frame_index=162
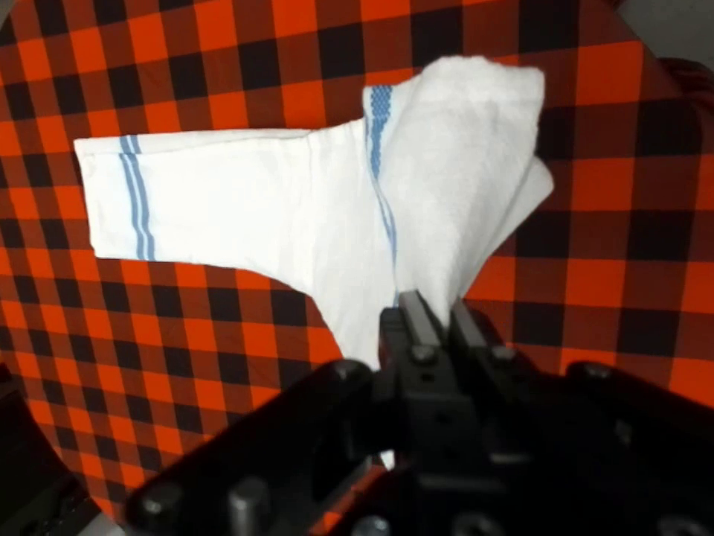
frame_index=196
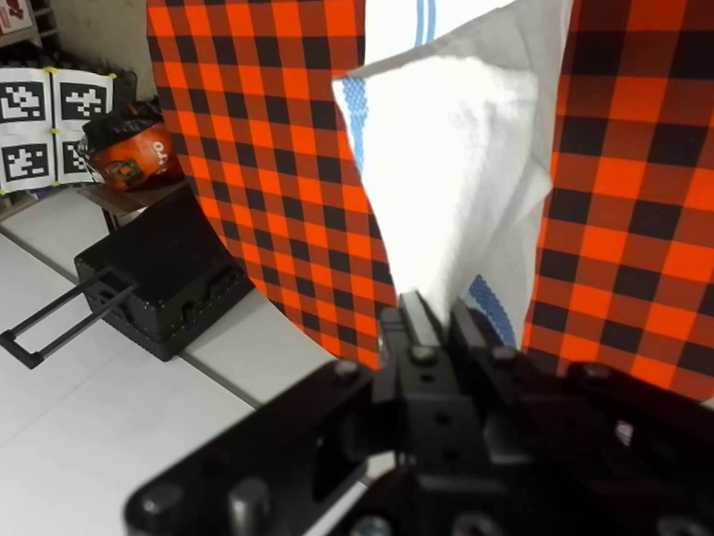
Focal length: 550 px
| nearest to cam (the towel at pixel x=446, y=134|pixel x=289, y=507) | pixel x=289, y=507 |
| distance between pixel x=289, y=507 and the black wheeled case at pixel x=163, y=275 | 176cm |
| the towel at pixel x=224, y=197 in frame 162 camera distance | 55cm |
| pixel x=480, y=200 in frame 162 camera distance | 17cm |
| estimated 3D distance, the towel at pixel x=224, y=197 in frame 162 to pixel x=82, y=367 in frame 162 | 37cm |
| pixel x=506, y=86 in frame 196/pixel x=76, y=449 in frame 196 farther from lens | pixel x=76, y=449 in frame 196 |
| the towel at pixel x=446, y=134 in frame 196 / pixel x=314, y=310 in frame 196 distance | 85cm |
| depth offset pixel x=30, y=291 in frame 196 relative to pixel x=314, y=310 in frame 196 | 100cm |
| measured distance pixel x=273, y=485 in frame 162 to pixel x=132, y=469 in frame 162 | 79cm |
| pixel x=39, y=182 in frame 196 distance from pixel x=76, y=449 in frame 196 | 113cm |
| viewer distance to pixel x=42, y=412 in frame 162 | 81cm |
